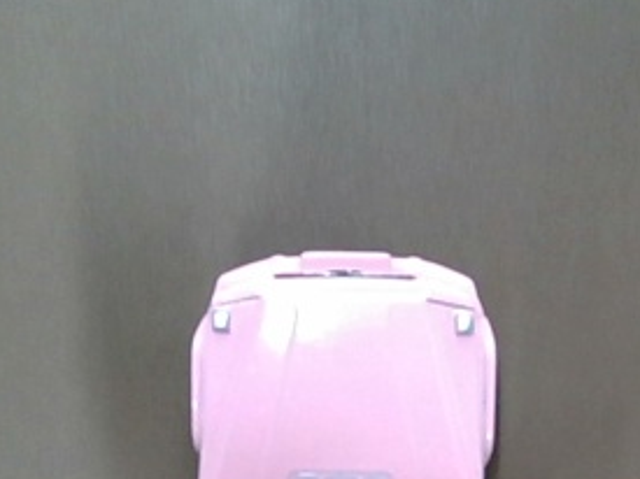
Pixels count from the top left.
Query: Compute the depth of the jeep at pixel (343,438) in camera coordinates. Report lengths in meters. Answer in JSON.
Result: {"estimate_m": 0.141}
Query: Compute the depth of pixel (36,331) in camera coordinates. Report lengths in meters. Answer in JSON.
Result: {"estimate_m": 0.176}
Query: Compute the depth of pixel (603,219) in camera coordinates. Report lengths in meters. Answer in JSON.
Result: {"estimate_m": 0.169}
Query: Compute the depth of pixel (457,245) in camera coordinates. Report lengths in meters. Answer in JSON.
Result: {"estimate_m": 0.171}
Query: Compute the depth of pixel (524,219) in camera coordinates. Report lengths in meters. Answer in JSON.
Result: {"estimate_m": 0.170}
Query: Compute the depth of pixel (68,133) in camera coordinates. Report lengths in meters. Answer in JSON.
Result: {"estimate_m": 0.177}
